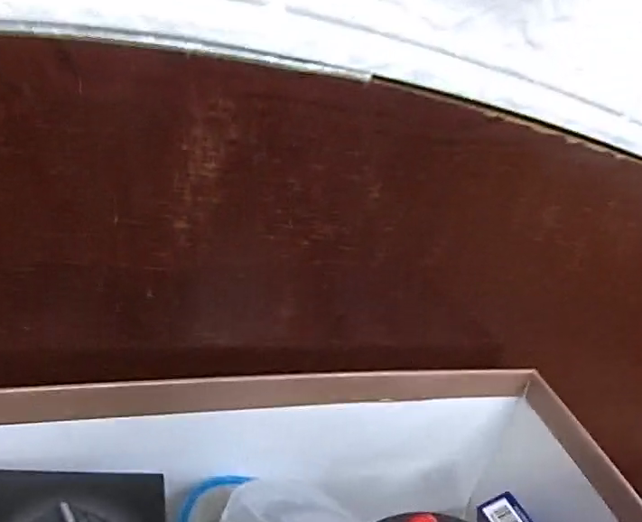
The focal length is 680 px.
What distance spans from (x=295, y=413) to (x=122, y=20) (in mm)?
165

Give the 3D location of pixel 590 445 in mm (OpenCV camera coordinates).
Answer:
(120, 79, 276)

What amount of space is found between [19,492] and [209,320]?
3.65 inches

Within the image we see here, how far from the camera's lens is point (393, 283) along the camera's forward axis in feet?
0.887

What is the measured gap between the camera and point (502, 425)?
31.6 cm

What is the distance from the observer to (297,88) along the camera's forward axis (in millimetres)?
218

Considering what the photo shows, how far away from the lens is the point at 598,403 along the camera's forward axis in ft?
1.209

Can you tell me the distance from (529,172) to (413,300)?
7.2 cm

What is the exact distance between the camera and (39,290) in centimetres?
21.5

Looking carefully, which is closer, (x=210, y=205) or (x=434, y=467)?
(x=210, y=205)

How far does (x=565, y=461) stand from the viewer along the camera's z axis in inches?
11.12

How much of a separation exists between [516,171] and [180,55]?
0.465 feet

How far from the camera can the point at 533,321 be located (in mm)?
311

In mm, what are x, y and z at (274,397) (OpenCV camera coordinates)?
(-18, 53, 261)

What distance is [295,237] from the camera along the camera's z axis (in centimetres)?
24.4

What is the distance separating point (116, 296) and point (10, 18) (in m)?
0.103

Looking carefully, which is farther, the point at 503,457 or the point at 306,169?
the point at 503,457

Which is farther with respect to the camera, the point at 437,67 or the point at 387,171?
the point at 437,67

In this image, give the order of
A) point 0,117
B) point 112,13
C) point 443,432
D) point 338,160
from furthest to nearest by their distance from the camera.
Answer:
1. point 443,432
2. point 338,160
3. point 112,13
4. point 0,117

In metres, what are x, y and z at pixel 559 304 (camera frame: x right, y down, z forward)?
(0.115, 0.019, 0.313)

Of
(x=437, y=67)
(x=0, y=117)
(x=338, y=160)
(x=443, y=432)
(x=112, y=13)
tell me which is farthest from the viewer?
(x=443, y=432)

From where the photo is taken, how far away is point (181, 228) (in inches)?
8.92

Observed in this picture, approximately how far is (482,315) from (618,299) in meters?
0.089
